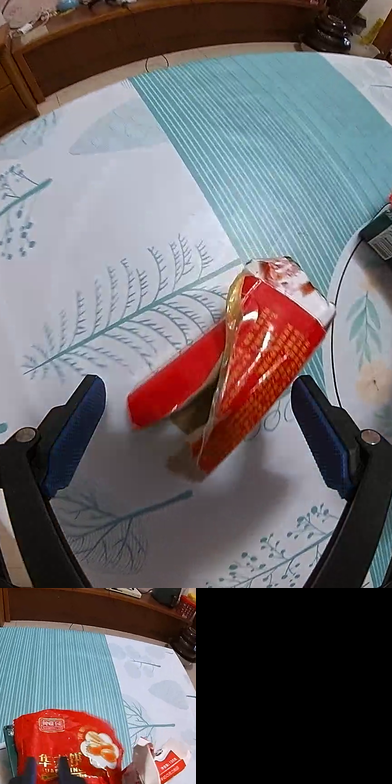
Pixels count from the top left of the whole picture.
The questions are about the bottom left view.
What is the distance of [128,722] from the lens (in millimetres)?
230

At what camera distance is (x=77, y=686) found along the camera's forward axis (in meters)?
0.241

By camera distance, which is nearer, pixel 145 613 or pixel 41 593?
pixel 41 593

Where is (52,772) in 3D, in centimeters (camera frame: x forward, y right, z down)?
(11.2, -2.9, 5.9)

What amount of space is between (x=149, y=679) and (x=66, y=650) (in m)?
0.141

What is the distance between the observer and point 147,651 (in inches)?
13.65

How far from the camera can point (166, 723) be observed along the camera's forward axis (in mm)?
250

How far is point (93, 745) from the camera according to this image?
0.474 ft

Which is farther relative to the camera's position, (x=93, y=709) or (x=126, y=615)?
(x=126, y=615)

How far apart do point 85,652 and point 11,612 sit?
1334 mm

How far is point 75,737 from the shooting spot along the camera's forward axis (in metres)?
0.141

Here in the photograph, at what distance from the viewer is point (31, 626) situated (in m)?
1.350

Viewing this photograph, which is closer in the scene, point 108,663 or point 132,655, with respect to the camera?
point 108,663

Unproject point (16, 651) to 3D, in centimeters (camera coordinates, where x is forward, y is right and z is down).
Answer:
(25.2, -11.8, -5.6)

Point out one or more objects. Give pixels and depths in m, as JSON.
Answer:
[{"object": "table", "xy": [39, 664], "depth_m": 0.247}, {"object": "dark green box", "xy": [8, 744], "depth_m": 0.132}, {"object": "red snack bag", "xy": [63, 744], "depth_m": 0.132}, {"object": "long low bench", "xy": [90, 600], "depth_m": 1.364}]

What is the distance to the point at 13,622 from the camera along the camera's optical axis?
133.8 centimetres

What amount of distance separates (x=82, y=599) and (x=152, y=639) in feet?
2.594

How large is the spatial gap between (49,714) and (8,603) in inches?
56.49
